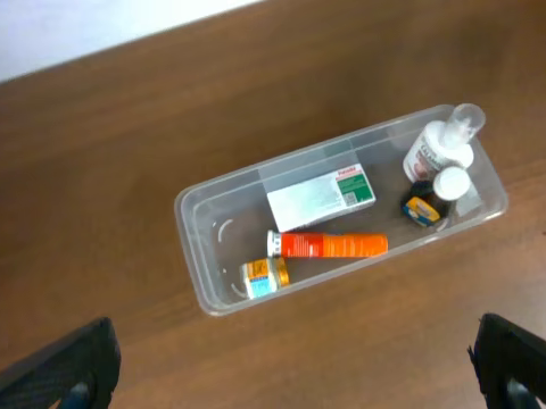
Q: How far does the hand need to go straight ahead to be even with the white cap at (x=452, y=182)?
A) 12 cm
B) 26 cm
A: B) 26 cm
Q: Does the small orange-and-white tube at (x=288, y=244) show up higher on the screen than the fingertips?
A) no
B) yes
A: B) yes
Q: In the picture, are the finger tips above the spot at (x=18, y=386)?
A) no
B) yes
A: B) yes
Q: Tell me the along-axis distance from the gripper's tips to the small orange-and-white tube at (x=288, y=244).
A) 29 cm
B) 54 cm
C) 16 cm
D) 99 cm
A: A) 29 cm
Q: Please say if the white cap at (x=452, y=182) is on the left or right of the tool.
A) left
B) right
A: B) right
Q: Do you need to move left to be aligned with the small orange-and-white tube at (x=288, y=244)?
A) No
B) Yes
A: B) Yes
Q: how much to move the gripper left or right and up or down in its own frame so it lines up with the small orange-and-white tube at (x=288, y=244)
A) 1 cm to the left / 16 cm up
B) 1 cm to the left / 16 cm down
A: B) 1 cm to the left / 16 cm down
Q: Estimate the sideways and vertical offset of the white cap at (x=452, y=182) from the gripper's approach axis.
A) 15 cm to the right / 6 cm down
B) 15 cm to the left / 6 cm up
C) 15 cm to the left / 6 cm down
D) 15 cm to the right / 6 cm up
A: A) 15 cm to the right / 6 cm down
